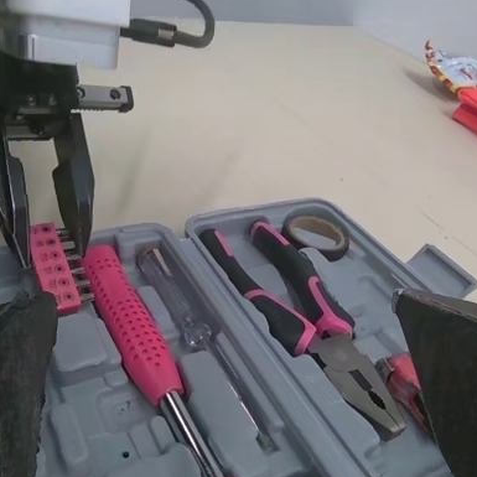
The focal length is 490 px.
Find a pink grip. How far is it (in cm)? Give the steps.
Pixel: (149, 362)
Edge pixels: (109, 332), (149, 314)
Span in pixels = √((149 − 109)² + (332 − 314)²) = 44 px
Physical span ≈ 2.0 cm
Depth = focal length × physical span / span in pixels = 490 × 2.0 / 44 = 22.3 cm
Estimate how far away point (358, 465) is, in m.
0.20
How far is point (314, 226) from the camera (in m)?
0.34
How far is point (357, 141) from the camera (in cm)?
49.8
